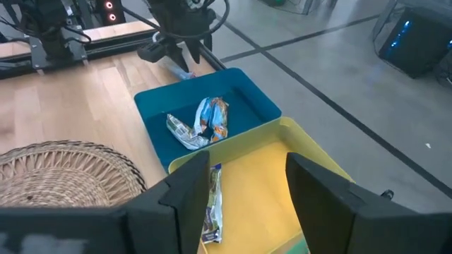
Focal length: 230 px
### Sideways adjustment for the blue tray at 205,123?
A) 5 cm right
B) 5 cm left
B

### what's the forward distance to the blue tray at 205,123 from the fingertips along the tool axis
A) 36 cm
B) 69 cm
A

